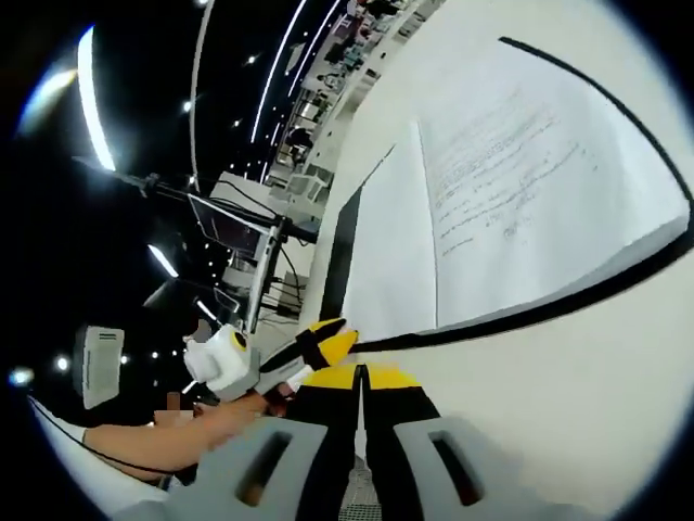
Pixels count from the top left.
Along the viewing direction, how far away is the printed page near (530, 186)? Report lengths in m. About 0.107 metres.
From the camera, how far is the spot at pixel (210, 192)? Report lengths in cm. About 395.4 centimetres.
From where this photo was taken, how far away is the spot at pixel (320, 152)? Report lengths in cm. About 256.3 centimetres.
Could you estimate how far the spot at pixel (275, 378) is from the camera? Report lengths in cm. About 22.2 centimetres.
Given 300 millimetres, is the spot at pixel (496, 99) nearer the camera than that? Yes.
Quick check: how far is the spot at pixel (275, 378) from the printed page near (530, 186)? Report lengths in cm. About 28.9 centimetres.
